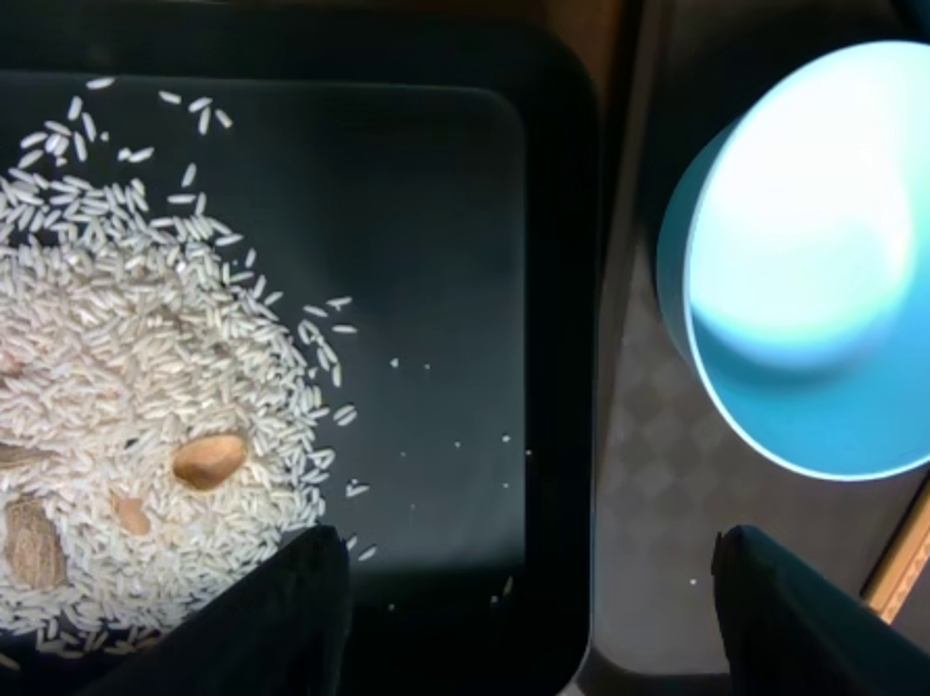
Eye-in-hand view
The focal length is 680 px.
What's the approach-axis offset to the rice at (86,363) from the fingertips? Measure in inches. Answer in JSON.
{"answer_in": 3.4}
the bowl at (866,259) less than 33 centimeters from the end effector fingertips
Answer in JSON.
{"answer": true}
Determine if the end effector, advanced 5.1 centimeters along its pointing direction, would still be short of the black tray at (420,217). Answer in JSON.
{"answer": true}
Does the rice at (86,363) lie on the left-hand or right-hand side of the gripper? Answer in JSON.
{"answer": "left"}
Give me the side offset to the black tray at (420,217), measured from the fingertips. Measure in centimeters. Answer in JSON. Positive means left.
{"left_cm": 3.1}
